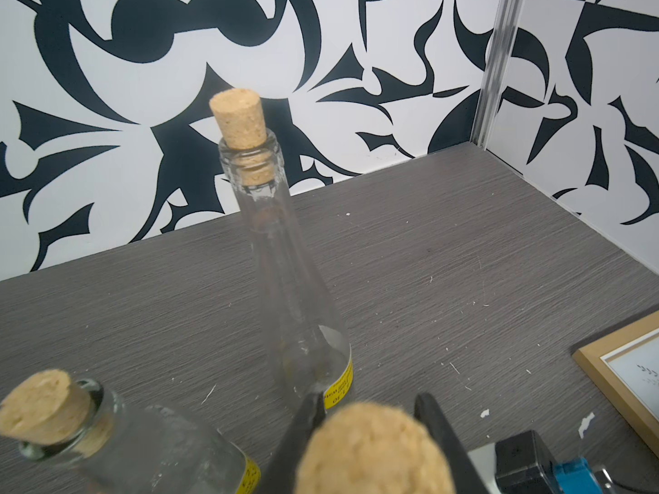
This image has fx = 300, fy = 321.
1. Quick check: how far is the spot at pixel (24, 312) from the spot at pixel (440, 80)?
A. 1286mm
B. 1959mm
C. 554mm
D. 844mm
D
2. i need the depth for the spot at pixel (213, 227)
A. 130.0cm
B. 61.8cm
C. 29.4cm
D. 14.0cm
B
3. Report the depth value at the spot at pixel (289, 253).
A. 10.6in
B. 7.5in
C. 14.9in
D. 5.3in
B
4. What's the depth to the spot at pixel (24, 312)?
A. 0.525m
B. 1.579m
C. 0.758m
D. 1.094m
A
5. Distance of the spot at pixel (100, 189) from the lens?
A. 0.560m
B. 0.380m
A
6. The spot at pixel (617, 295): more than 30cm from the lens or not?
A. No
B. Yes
B
